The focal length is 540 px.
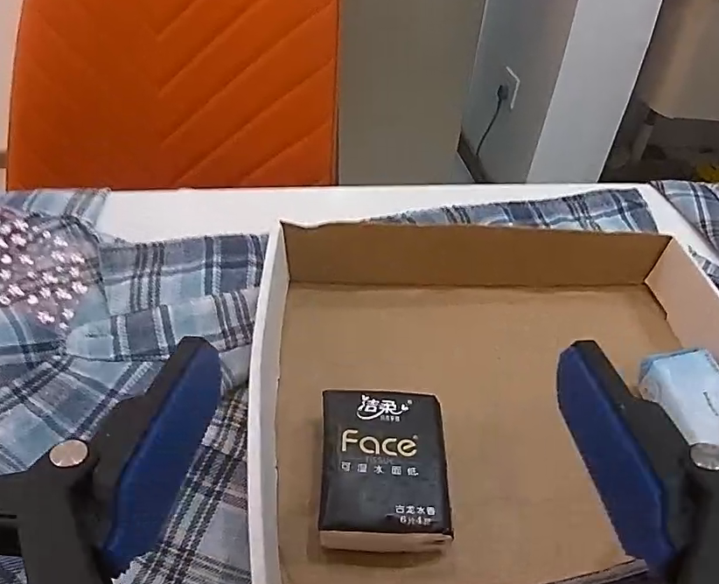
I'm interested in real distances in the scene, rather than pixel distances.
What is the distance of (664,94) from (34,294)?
1444 mm

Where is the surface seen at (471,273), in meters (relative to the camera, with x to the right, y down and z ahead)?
(0.062, -0.010, 0.294)

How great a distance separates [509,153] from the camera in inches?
54.49

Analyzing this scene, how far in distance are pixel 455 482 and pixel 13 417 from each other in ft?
0.624

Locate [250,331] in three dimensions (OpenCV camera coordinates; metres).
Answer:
(-0.056, 0.021, 0.272)

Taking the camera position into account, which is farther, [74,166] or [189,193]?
[74,166]

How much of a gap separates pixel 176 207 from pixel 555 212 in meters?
0.263

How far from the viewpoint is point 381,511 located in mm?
180

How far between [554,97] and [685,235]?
89.0 centimetres

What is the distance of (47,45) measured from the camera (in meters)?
0.454

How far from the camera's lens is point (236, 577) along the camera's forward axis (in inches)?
7.61

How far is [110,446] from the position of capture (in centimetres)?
8.0

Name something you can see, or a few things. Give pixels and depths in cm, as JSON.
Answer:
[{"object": "black Face pack", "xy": [385, 472], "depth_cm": 19.1}]

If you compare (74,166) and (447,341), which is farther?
(74,166)

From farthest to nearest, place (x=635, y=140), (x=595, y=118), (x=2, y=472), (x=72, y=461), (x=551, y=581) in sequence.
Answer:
(x=635, y=140), (x=595, y=118), (x=2, y=472), (x=551, y=581), (x=72, y=461)

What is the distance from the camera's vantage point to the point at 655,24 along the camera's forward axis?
1.099 metres

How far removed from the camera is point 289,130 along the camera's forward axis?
484 mm

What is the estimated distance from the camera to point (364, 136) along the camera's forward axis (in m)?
1.051
